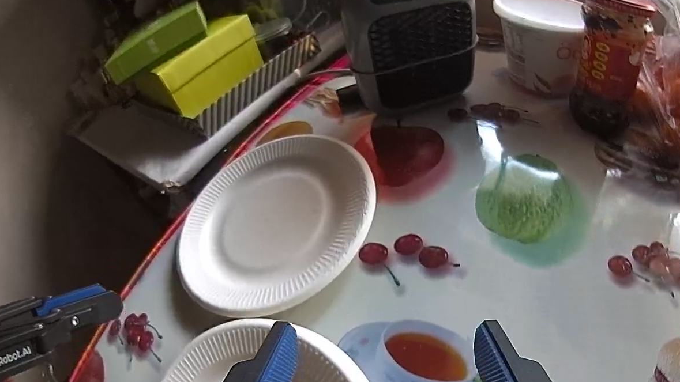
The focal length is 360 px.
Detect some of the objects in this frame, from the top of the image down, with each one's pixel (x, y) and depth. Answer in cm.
green box: [166, 36], 33.9 cm
green box: [187, 83], 37.7 cm
white paper plate: [282, 220], 27.7 cm

